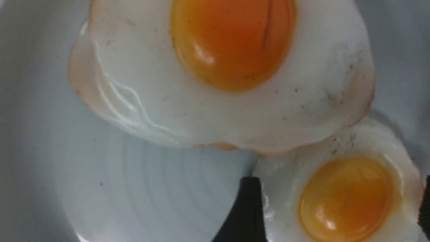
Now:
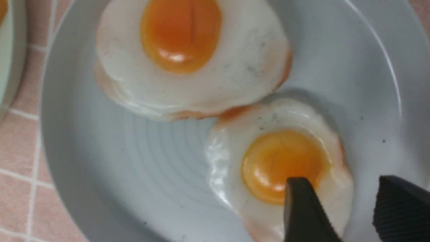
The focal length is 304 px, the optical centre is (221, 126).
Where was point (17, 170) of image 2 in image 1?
out of view
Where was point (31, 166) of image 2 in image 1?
out of view
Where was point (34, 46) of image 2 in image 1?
out of view
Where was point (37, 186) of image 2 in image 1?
out of view
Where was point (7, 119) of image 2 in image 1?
out of view
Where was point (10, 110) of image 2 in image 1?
out of view
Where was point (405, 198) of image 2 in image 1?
on the gripper
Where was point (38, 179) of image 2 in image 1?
out of view
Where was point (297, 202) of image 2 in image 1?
on the gripper
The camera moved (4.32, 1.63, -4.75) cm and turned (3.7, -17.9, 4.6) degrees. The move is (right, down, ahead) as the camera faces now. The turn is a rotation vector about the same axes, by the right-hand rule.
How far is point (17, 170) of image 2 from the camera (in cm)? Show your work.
Match in image 1: out of view, so can't triangulate
Depth ≈ 19.6 cm
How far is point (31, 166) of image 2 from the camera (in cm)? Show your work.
Match in image 1: out of view, so can't triangulate
Depth ≈ 19.4 cm
